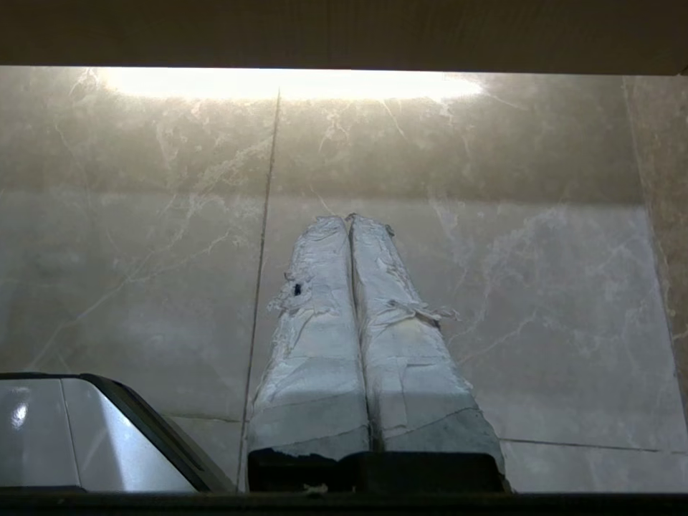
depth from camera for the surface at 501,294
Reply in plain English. Somewhere near 617 mm.
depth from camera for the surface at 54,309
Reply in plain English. Somewhere near 577 mm.
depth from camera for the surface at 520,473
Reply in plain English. Somewhere near 553 mm.
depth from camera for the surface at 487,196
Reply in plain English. Somewhere near 665 mm.
